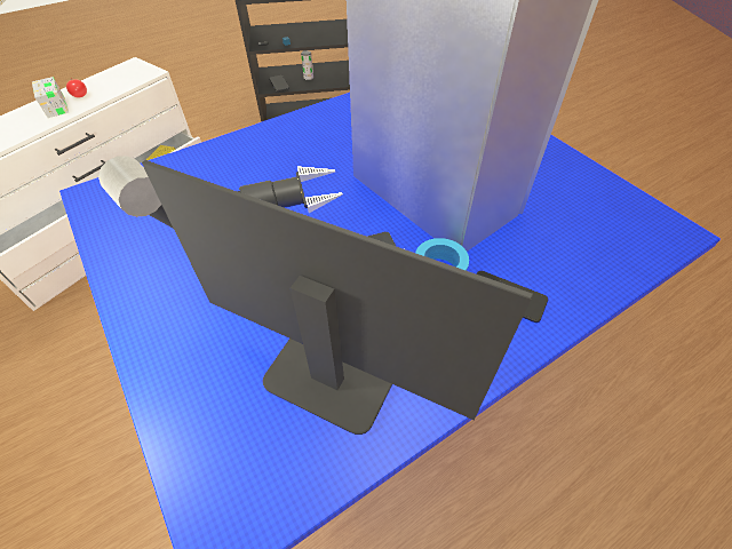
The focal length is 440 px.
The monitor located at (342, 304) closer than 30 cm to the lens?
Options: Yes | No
No
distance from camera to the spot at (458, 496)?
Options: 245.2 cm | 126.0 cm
126.0 cm
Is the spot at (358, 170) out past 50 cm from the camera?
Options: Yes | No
Yes
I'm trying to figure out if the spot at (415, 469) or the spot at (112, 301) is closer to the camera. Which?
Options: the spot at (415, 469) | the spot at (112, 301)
the spot at (112, 301)
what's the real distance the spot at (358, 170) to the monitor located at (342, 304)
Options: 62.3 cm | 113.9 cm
62.3 cm
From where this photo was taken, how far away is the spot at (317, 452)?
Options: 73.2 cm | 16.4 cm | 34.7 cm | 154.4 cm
73.2 cm
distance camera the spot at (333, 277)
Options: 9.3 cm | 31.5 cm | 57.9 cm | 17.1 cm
57.9 cm
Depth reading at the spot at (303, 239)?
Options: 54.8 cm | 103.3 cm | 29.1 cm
54.8 cm
